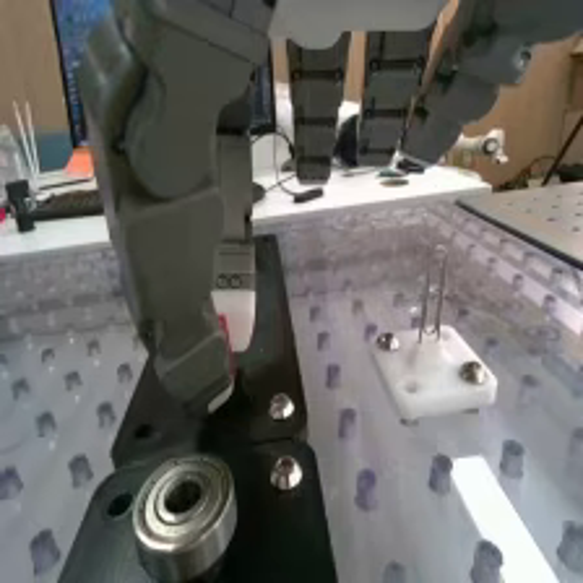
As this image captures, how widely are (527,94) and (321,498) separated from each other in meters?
3.335

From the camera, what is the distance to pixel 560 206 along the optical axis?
0.317 meters

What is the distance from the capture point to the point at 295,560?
0.087 meters

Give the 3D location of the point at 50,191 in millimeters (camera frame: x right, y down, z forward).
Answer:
(-768, -234, 1110)

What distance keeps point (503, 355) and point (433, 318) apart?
3.7cm

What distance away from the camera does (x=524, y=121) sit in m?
2.737

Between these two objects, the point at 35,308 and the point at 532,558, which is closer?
the point at 532,558

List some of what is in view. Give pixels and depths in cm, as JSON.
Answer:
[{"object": "small white block", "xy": [438, 373], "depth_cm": 14.0}, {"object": "black plate", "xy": [227, 448], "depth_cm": 11.7}]

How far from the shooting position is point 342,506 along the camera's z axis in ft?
0.357

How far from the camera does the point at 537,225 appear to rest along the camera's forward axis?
0.939 feet

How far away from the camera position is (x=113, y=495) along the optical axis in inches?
4.15

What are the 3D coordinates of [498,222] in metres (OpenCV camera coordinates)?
(0.174, -0.044, 0.303)

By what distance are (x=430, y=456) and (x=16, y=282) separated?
0.327m

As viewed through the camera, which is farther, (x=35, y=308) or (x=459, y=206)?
(x=459, y=206)

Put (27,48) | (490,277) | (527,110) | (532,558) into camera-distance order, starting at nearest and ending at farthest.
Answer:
(532,558), (490,277), (27,48), (527,110)

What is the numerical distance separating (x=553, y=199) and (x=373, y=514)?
0.346 m

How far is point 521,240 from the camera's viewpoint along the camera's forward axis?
0.842ft

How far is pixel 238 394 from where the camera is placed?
0.454ft
